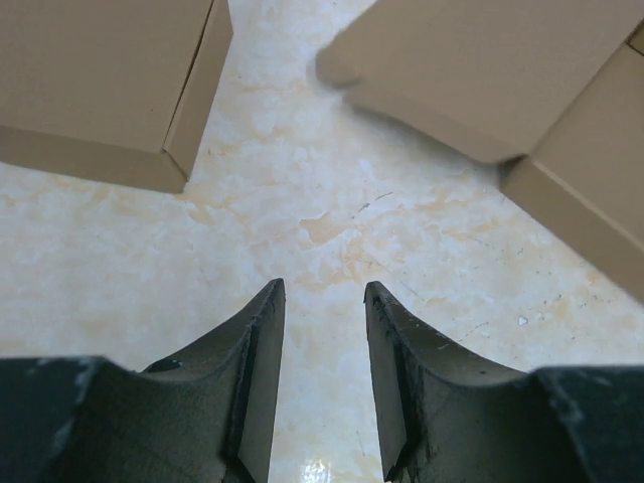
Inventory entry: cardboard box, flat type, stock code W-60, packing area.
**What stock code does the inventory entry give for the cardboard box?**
The stock code given is W-60.

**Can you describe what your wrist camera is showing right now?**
I see a pale, marble-patterned surface with tan patches and a few dark marks. Brown cardboard pieces that look like boxes are at the upper left and the upper right, with the right one partly blurred. My two black gripper fingers reach in from the bottom with a gap between them.

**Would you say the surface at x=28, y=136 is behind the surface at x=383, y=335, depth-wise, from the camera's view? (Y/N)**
Y

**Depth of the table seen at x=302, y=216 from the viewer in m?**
0.371 meters

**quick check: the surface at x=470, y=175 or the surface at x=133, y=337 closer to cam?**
The surface at x=133, y=337

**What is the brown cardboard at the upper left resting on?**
The pale marble-patterned surface.

